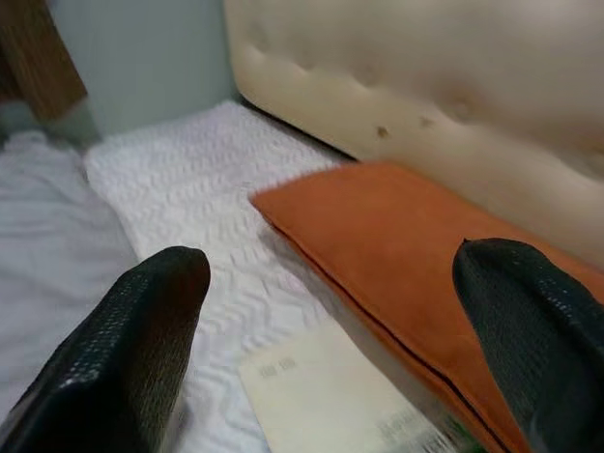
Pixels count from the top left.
### Please report the distance between the lens and the spot at (417, 100). Round it.
54 cm

### I'm trying to tell which is farther from the camera, the spot at (484, 321) or the spot at (585, 161).
The spot at (585, 161)

### Which of the spot at (511, 269) or the spot at (319, 395) is the shorter distance from the camera?
The spot at (511, 269)

### does the spot at (366, 319) sit closer to the lens than the spot at (164, 240) does
Yes

### Measure the straight-line distance from the spot at (319, 395) to the spot at (511, 269). Round it.
34 cm

